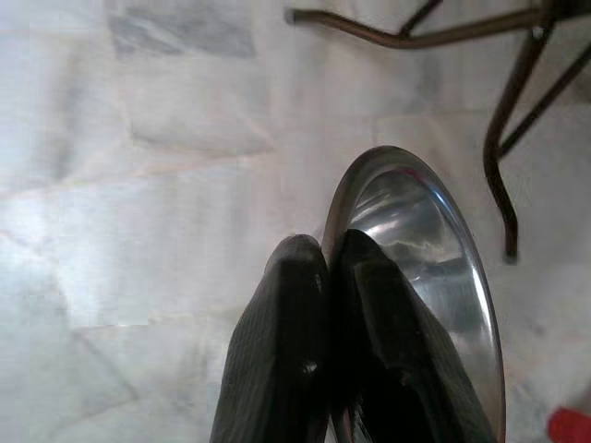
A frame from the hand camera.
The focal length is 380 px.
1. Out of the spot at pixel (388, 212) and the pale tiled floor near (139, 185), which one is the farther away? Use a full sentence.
Checking the spot at pixel (388, 212) against the pale tiled floor near (139, 185), the farther from the camera turns out to be the pale tiled floor near (139, 185).
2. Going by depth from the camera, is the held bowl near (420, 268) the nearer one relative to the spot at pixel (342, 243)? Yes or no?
no
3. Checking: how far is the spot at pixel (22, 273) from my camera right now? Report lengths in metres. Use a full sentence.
Seen from the camera, the spot at pixel (22, 273) lies at a depth of 0.603 metres.
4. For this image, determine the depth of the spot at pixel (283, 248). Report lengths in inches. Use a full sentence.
Measured from the camera, the spot at pixel (283, 248) is 3.2 inches away.
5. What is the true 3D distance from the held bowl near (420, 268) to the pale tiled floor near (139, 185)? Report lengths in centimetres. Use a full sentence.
The distance from the held bowl near (420, 268) to the pale tiled floor near (139, 185) is 57.4 centimetres.
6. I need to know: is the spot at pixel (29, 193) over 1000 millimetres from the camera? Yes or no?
no
